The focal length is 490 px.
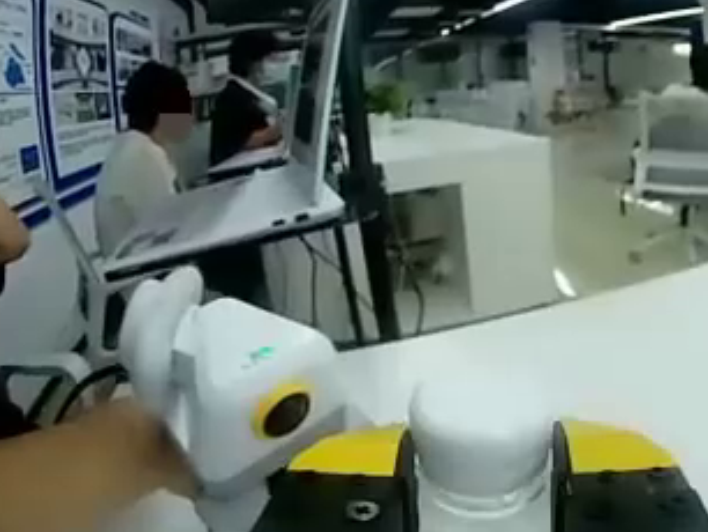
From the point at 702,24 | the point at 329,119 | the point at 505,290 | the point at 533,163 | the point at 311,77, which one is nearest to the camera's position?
the point at 329,119

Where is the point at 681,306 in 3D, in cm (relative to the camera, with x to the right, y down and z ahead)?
(35.1, 5.4, 44.7)

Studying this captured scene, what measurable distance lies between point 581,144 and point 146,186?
394.3 cm

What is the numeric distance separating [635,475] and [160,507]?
0.346 metres

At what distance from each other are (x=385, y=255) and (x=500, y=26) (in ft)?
14.461

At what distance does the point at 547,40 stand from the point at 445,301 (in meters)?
3.335

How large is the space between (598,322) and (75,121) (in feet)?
9.467

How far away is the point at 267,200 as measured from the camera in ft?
1.894

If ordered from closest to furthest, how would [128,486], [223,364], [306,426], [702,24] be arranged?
[223,364] → [306,426] → [128,486] → [702,24]

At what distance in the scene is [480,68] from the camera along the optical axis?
439.9 centimetres

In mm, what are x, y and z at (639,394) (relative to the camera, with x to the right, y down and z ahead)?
(225, 113, 341)

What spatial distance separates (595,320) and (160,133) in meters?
1.453

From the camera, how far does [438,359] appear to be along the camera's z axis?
465 mm

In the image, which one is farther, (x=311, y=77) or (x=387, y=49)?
(x=387, y=49)

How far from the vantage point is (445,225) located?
6.692ft

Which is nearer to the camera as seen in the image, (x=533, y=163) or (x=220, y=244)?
(x=220, y=244)

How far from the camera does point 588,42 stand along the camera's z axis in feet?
13.125

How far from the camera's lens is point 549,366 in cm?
41.4

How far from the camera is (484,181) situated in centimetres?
183.5

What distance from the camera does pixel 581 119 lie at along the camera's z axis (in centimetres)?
412.8

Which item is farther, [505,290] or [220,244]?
[505,290]

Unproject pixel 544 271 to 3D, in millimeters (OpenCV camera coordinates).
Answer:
(813, 34, 1985)

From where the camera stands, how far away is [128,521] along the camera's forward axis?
11.95 inches
